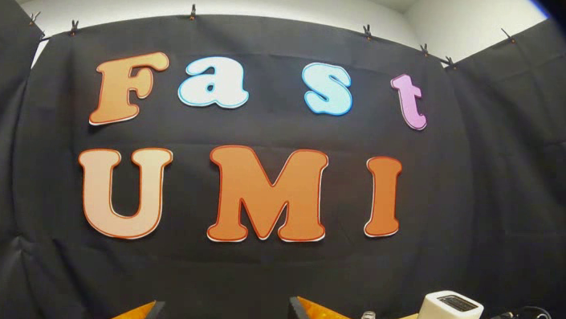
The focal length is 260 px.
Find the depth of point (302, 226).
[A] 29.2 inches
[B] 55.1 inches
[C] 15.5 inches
[A]

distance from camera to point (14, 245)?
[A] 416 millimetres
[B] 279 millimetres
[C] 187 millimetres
[A]

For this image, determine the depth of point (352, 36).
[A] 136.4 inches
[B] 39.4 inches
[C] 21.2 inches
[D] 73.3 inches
[B]

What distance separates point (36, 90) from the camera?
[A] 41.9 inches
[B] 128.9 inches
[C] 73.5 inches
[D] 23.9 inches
[D]

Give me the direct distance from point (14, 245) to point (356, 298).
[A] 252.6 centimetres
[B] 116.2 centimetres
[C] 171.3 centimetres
[B]

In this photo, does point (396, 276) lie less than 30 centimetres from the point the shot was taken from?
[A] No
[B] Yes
[A]

